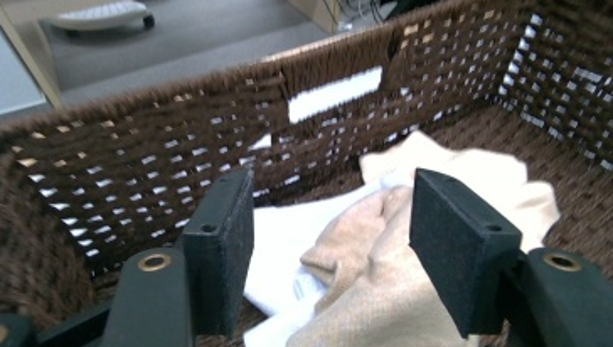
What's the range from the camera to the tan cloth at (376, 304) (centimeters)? ~15 cm
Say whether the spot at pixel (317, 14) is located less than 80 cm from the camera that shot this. No
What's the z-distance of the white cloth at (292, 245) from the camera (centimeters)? ~23 cm
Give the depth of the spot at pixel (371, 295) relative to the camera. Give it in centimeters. ~15 cm
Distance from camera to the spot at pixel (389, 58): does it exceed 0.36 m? No
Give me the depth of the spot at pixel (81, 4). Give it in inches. ~45 in
